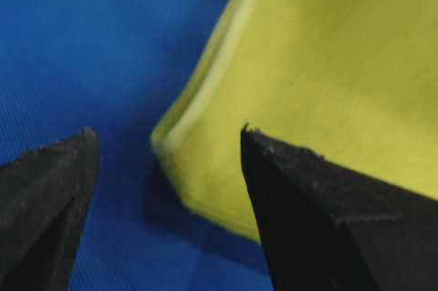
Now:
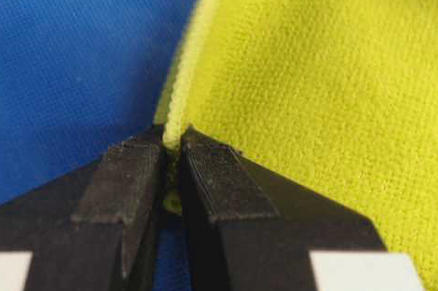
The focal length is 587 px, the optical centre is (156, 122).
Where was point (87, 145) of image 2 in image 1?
hidden
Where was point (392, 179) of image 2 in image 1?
hidden
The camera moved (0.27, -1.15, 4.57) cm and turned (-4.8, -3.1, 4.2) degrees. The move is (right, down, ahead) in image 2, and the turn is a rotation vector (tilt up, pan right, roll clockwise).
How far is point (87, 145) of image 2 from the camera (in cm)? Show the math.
Same point in image 1: hidden, so can't triangulate
Depth by eye: about 16.6 cm
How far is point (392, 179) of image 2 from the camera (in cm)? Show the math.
Same point in image 1: hidden, so can't triangulate
Depth by eye: about 16.0 cm
